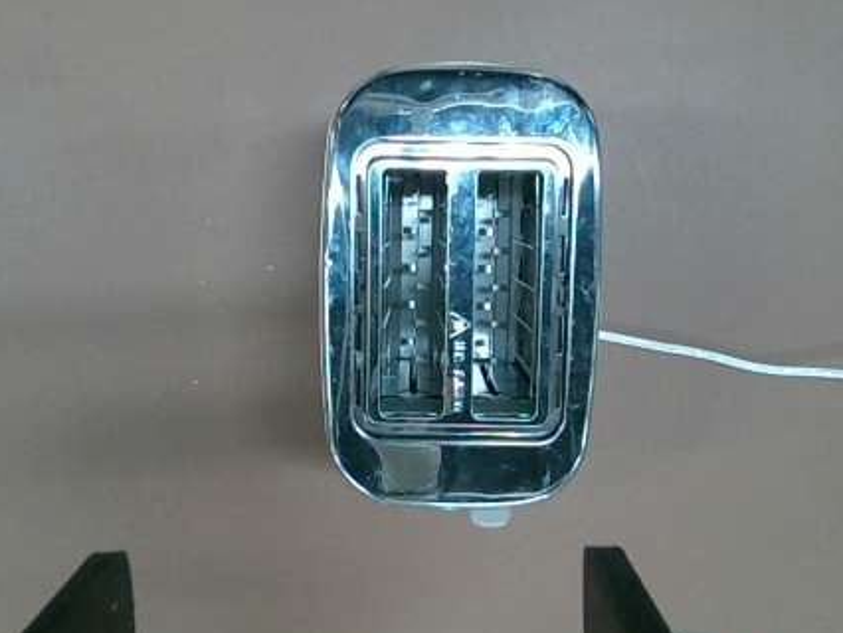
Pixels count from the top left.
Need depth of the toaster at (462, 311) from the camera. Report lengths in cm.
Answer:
42.6 centimeters
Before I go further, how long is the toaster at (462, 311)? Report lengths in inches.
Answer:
9.7 inches
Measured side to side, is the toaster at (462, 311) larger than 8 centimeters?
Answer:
Yes
